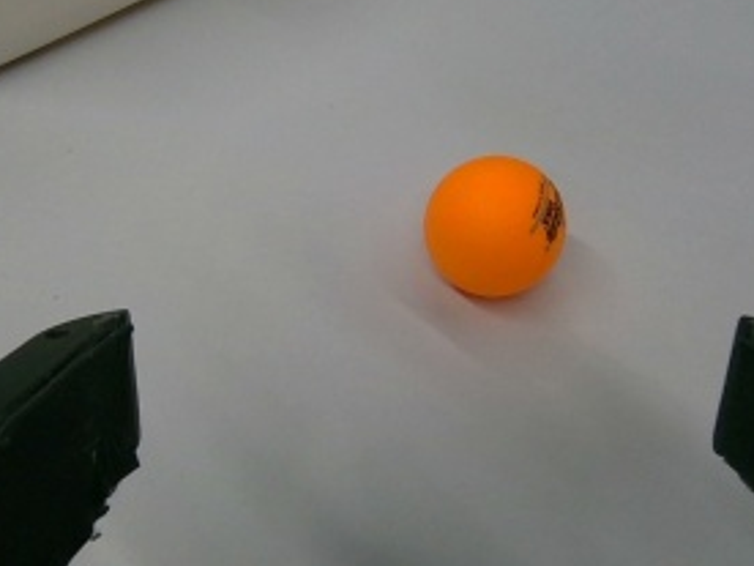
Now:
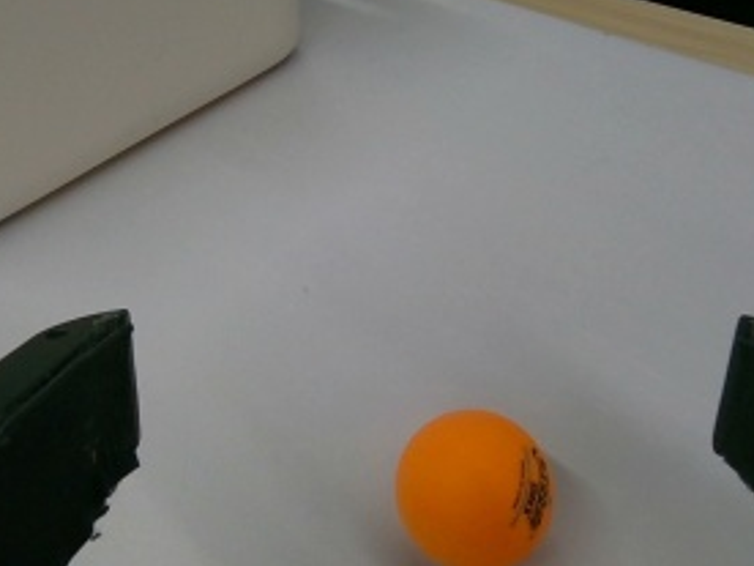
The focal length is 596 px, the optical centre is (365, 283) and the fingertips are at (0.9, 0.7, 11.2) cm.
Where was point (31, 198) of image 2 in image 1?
[64, 31]
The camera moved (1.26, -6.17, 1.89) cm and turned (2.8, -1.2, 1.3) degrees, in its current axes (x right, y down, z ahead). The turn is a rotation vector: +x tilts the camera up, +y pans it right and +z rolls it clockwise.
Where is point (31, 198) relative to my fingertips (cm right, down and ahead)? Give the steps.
In image 1: (64, 31)
Lens distortion: small
Without the rotation = (64, 31) rotated by (-2.8, 1.2, -1.3) degrees = (80, 74)
Shift in y = 74 − 198 = -124 px
Pixels from centre = 74 − 283 = -209 px
Depth = (focal length × move down − pixels from centre × move ahead) ÷ shift = (596 × (-6.17) − (-209) × 1.89) ÷ (-124) = (-3677.32 − (-395.01)) ÷ (-124) = -3282.31 ÷ (-124) = 26.5 cm
Right of the camera ≈ -15.0 cm
Down from the camera ≈ -3.8 cm
Offset = (right, down, depth) − fingertips = (-15.0, -3.8, 26.5) − (0.9, 0.7, 11.2) = (-15.9, -4.5, 15.3) cm
Would closing now pinch that exact spot? no
